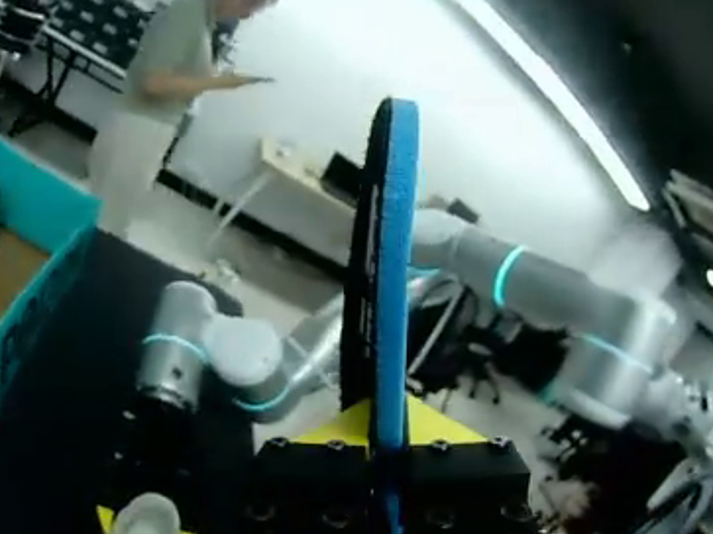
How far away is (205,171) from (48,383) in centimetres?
277.3

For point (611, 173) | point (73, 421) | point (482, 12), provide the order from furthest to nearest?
1. point (611, 173)
2. point (482, 12)
3. point (73, 421)

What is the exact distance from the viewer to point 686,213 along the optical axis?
3253mm

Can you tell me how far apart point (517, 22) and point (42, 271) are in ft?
10.433

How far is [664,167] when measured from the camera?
3.446 meters

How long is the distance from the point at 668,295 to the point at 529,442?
3766 millimetres

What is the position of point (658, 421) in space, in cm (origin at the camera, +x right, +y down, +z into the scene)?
(53.2, 29.0, 56.2)

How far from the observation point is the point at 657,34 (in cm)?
220.3

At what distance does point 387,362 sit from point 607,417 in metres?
0.483

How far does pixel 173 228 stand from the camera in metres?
2.637

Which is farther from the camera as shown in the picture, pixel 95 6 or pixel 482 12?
pixel 482 12

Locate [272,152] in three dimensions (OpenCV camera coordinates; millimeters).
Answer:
(-587, -777, 2728)

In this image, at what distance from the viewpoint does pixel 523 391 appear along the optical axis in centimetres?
415.7

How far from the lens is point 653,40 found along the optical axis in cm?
231.8

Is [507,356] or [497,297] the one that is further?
[507,356]

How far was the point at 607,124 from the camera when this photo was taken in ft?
10.410

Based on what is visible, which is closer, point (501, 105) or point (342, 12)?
point (342, 12)

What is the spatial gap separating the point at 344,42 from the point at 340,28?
112mm

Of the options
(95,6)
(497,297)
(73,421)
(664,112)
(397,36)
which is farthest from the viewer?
(664,112)

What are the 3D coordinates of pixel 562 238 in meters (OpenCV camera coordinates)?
(2.257, -0.294, 4.156)

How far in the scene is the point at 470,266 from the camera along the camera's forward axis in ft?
2.156

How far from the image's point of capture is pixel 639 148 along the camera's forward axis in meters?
3.335

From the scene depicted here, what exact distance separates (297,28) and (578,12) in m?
2.302
